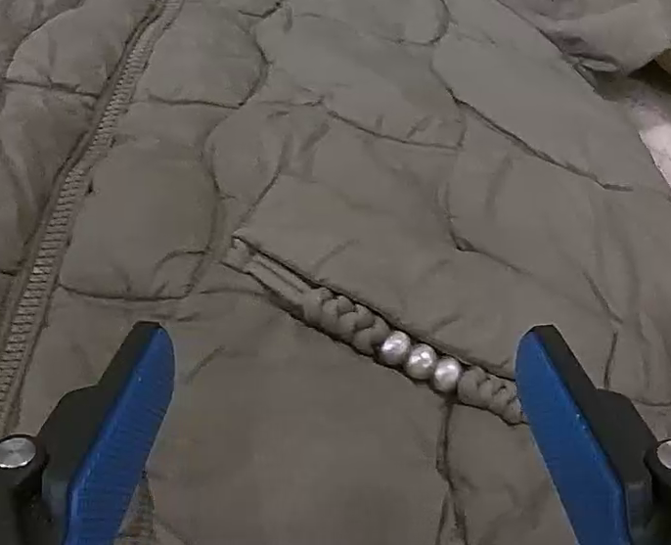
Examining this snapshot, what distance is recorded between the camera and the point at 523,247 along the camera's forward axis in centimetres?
22.7

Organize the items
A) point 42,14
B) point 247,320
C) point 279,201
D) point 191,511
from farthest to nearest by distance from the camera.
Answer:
point 42,14 > point 279,201 > point 247,320 > point 191,511

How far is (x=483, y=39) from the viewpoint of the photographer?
320 mm

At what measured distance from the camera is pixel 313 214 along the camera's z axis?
8.35 inches

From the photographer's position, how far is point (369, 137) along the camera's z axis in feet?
0.803

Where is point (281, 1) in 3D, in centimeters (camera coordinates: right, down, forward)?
(-3.2, -15.6, 32.4)

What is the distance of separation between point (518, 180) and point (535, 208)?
0.016 meters

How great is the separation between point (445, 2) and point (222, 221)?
0.232 m

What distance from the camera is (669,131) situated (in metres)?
0.354

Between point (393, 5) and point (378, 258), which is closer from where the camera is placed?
point (378, 258)

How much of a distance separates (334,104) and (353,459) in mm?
153

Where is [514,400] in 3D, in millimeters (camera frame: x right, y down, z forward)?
(58, 44, 190)

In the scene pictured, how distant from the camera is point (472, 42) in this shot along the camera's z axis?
1.035 feet

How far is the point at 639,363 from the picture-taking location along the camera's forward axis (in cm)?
20.7

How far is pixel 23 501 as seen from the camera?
68 mm

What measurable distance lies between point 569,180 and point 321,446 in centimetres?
15.9

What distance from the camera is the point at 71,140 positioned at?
0.222 metres

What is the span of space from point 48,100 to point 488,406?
0.211 m

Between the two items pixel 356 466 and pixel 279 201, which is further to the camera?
pixel 279 201

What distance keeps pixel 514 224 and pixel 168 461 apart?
0.510ft

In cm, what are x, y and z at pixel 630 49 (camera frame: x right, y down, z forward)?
(17.2, -12.3, 30.0)

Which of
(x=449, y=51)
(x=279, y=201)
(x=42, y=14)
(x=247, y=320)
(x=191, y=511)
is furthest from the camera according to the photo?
(x=449, y=51)

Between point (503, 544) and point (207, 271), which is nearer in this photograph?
point (503, 544)
